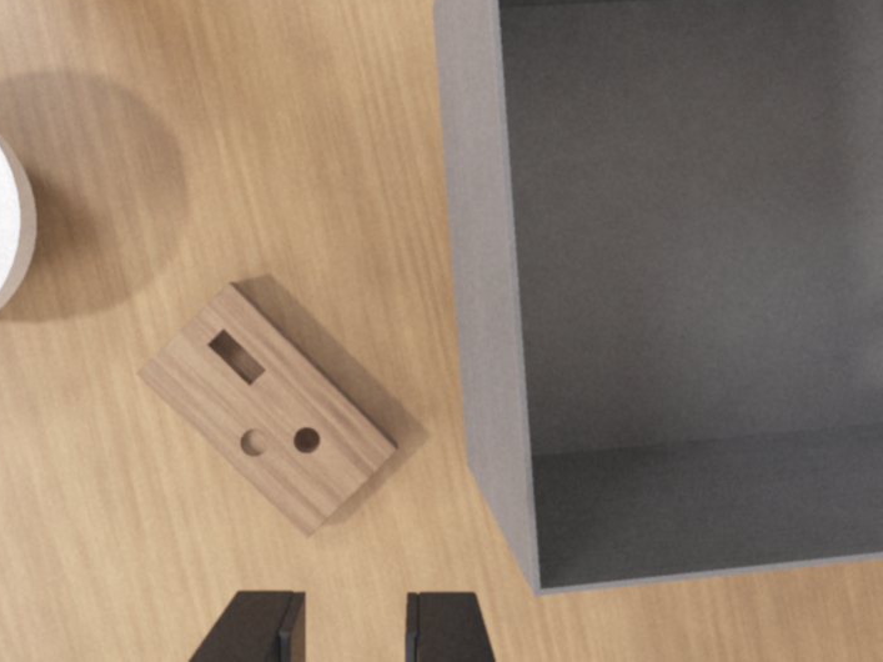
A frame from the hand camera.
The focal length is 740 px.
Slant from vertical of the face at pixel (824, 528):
0 degrees
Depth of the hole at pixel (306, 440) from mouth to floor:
1.0 cm
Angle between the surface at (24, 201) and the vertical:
4 degrees
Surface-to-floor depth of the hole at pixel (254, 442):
0.3 cm
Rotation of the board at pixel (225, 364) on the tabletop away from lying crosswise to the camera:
46 degrees
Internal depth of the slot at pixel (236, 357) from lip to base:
1.1 cm
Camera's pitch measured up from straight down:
6 degrees
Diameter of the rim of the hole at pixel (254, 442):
1.1 cm
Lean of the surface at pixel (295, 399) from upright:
90 degrees
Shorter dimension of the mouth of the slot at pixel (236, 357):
0.9 cm
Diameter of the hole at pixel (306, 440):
1.0 cm
